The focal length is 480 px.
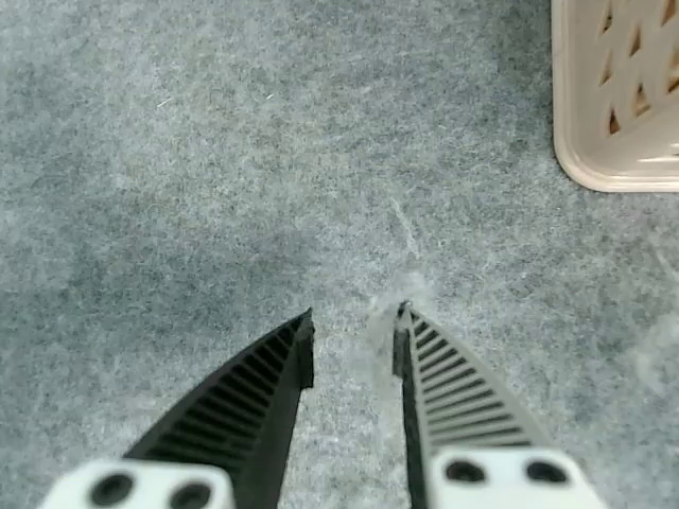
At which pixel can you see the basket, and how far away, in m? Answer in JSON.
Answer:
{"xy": [621, 95], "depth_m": 0.133}

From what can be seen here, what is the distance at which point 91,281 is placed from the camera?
0.180 meters

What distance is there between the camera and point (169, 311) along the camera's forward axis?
0.580ft

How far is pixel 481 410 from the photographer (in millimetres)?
89

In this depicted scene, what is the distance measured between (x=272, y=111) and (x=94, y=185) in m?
0.074

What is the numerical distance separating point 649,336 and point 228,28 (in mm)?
188

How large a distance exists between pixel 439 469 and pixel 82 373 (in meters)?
0.151

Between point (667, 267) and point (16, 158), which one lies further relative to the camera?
point (16, 158)

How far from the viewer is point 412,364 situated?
10.6 cm

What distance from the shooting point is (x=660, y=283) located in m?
0.162

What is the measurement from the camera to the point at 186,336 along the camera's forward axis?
17.5 cm

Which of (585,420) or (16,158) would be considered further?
(16,158)

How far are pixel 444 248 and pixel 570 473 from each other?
103mm

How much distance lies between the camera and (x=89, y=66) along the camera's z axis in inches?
7.46

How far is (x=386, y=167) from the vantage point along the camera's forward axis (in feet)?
0.573

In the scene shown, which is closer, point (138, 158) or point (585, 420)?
point (585, 420)

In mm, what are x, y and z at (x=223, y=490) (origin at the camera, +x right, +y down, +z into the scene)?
(-17, 34, 71)

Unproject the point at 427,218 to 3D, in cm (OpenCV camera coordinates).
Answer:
(3.2, -1.3, 17.2)
